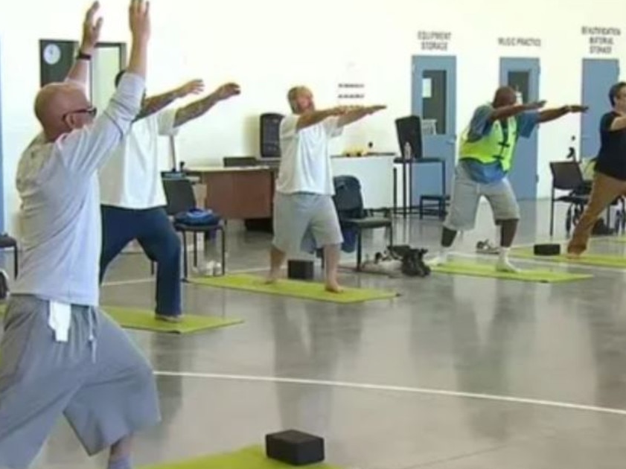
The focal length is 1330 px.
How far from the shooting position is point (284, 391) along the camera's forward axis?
683 cm

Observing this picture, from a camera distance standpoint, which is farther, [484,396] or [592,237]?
[592,237]

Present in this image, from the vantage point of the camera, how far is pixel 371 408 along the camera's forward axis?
21.1 feet

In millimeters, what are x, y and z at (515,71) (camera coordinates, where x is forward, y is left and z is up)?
(20048, -3047, 2458)

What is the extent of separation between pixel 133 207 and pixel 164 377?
1.46 m

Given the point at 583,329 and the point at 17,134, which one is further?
the point at 17,134

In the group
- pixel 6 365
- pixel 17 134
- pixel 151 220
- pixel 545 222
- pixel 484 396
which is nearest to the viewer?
pixel 6 365

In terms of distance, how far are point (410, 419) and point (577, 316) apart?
3509 millimetres

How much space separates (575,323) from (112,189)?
3.25 metres

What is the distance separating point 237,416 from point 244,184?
9504mm

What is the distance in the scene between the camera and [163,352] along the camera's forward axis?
793cm

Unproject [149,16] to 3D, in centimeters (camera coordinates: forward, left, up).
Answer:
(443, 55, 73)

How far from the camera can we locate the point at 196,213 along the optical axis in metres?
11.6

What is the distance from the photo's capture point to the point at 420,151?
59.8 feet

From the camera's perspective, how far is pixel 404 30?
18.3 meters

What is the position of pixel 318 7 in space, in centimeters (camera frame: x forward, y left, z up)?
(1719, -7, 294)

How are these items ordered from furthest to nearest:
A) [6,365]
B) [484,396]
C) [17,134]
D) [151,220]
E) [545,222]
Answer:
[545,222] → [17,134] → [151,220] → [484,396] → [6,365]

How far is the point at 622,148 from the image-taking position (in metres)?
12.2

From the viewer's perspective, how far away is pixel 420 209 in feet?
60.1

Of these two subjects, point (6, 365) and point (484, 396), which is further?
point (484, 396)

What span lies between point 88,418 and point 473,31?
50.7ft

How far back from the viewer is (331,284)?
10.3 meters

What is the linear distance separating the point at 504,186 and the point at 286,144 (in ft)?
7.81
